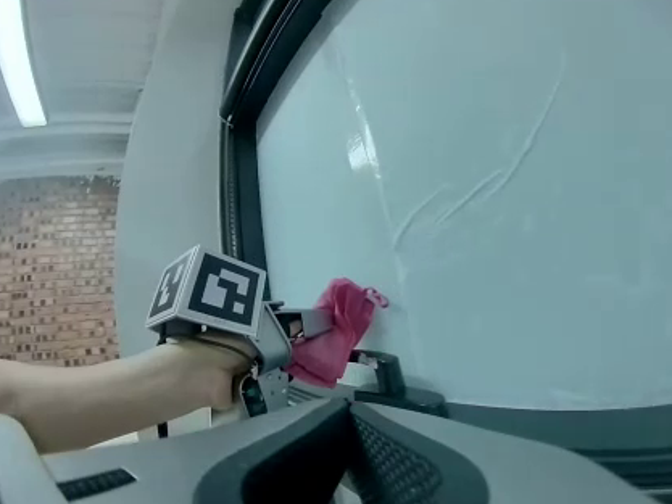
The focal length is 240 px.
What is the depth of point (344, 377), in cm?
38.5
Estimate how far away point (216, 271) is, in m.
0.18
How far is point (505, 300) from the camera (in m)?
0.19
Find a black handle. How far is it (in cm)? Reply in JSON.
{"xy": [395, 375], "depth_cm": 25.0}
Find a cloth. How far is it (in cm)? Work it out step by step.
Position in the image: (337, 311)
Opposite edges: (305, 380), (361, 286)
Span in pixels = sqrt((361 - 305)^2 + (380 - 286)^2) = 109 px
True span ≈ 13.4 cm
Depth = focal length * true span / span in pixels = 240 * 13.4 / 109 = 29.5 cm
